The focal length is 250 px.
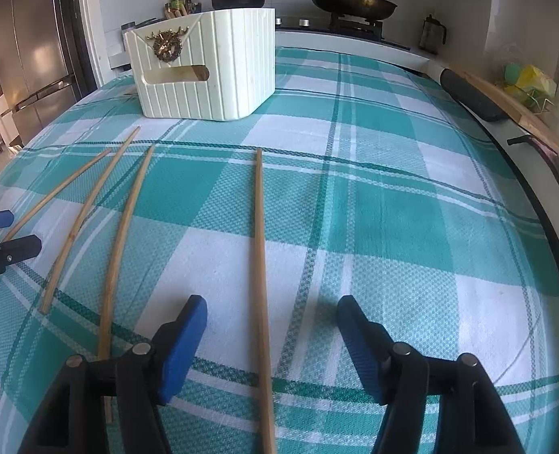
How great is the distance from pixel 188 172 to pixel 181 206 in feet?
0.130

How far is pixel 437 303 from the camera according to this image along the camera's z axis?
11.9 centimetres

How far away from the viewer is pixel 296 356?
105 mm

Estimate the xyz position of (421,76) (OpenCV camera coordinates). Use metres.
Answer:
(0.378, -0.397, 0.488)

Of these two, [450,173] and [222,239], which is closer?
[222,239]

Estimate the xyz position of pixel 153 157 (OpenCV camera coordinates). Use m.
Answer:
(-0.119, -0.066, 0.207)

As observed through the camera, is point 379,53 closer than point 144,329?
No

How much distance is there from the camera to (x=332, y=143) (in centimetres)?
22.2

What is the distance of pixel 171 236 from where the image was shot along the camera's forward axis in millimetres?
148

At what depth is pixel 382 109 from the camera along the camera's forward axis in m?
0.291

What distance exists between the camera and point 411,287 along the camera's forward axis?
127mm

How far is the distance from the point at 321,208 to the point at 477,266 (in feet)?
0.410

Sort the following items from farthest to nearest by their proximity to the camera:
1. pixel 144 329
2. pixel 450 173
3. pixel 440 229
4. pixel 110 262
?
pixel 450 173, pixel 440 229, pixel 110 262, pixel 144 329

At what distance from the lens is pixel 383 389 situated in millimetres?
58

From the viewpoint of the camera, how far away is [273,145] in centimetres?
21.7

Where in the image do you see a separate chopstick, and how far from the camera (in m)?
(260, 277), 0.132 m

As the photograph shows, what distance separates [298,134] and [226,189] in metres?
0.100

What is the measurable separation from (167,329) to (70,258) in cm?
12.2
